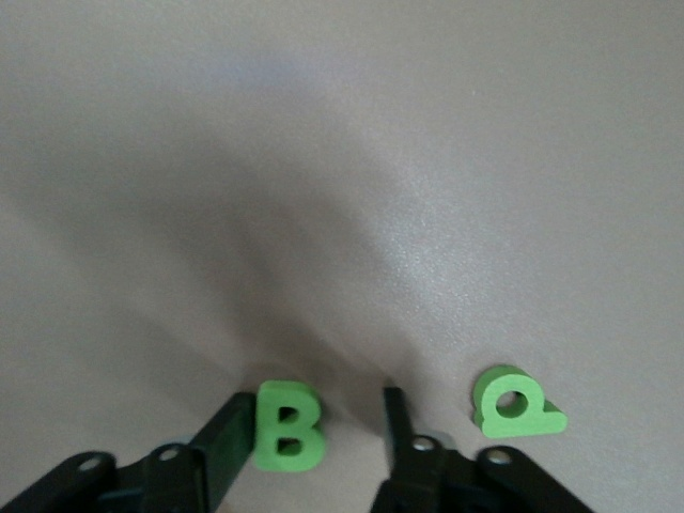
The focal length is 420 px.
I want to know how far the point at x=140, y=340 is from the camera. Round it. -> Roughly 6 inches.
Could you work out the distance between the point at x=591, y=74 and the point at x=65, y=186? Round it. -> About 7 inches.
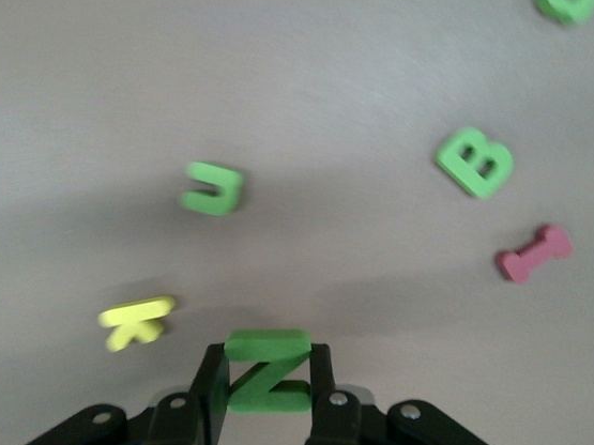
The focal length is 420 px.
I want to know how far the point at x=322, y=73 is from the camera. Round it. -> Roughly 8 inches.
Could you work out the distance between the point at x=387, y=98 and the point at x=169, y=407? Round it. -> About 6 inches.
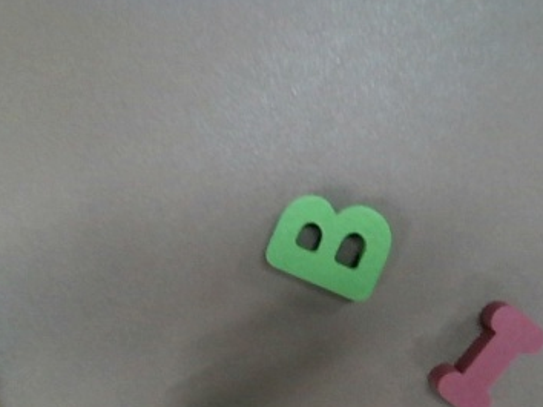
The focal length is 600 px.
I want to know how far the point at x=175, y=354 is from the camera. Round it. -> Roughly 7 inches.
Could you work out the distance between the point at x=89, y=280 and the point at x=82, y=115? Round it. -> About 2 inches.
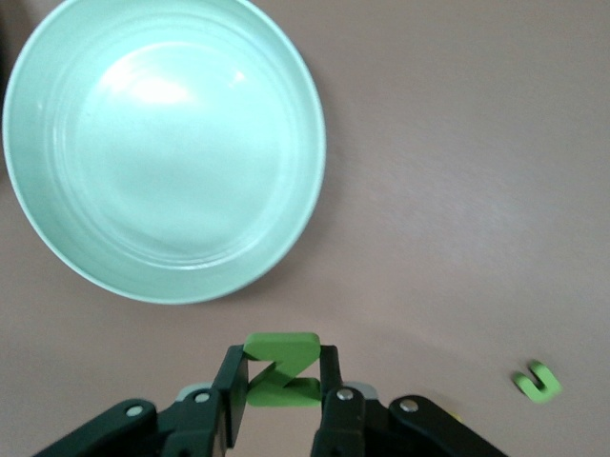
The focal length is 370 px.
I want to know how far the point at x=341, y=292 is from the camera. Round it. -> Roughly 10 inches.
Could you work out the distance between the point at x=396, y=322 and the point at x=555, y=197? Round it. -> About 5 inches.
